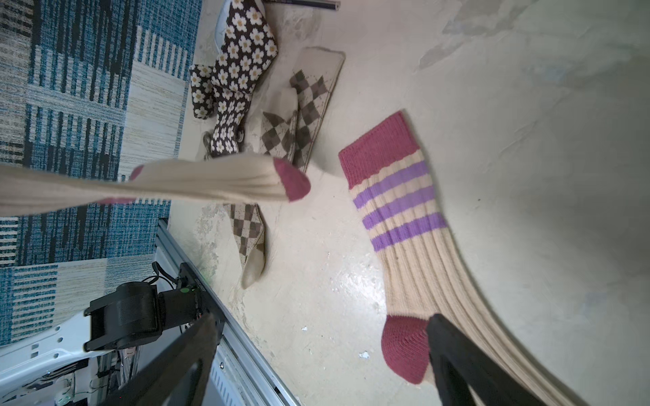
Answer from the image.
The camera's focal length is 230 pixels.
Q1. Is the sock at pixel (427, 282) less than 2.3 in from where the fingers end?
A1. no

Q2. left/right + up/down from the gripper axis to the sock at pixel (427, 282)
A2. 3.5 in right and 2.1 in down

